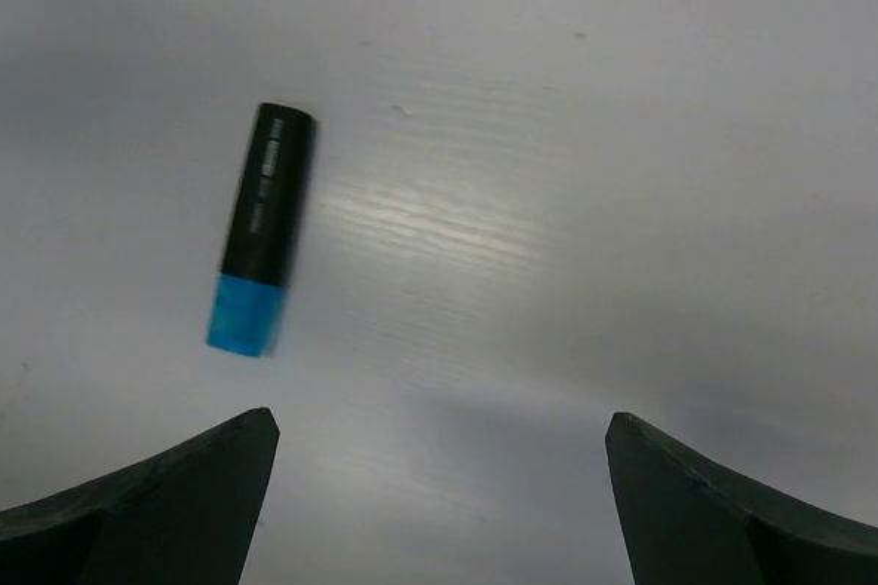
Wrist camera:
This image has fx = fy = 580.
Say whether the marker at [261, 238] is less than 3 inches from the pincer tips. no
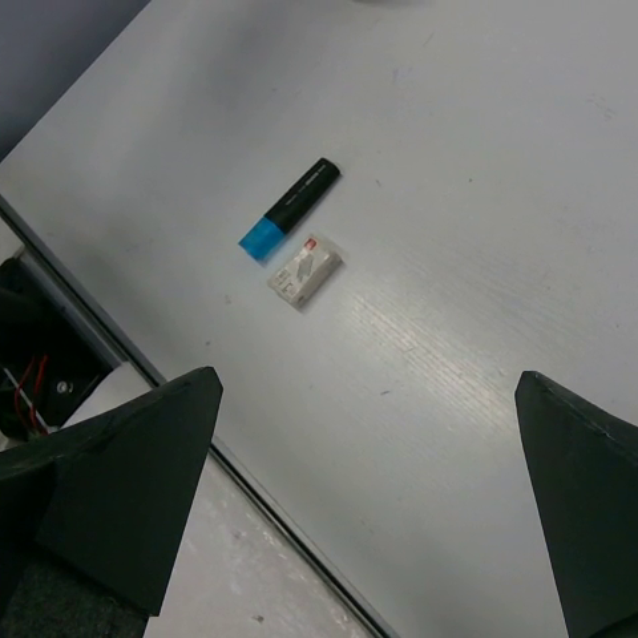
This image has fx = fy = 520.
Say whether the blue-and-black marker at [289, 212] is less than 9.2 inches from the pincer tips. no
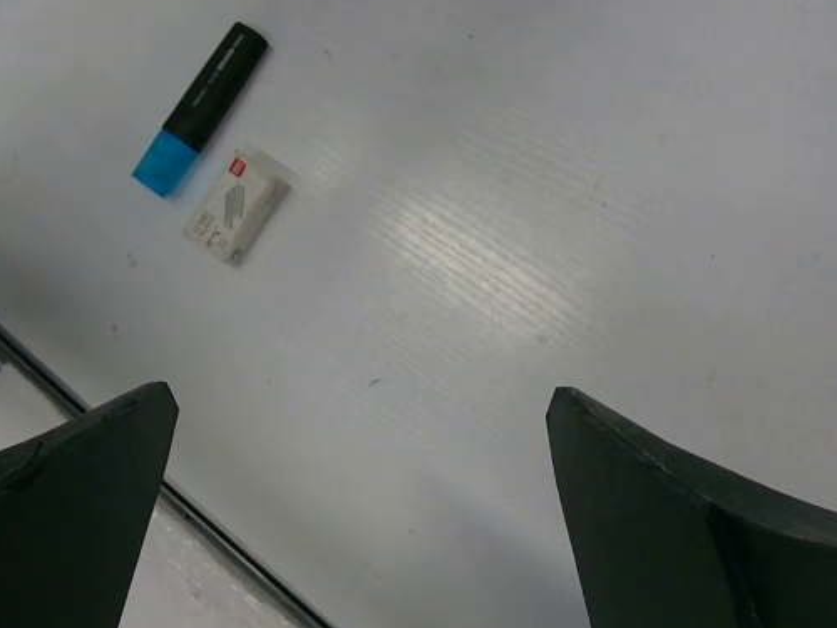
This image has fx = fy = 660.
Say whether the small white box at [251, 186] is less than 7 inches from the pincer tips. no
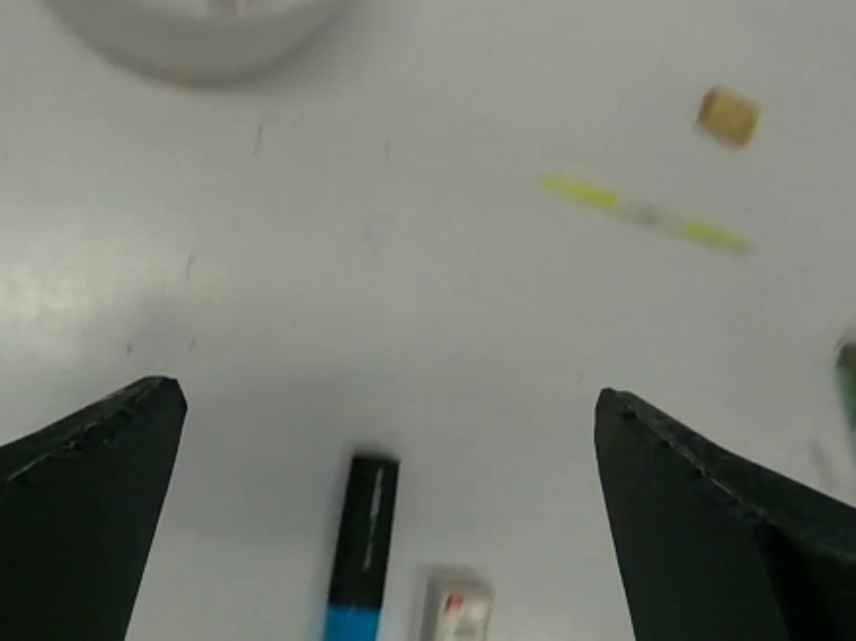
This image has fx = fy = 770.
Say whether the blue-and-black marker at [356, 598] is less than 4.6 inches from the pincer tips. no
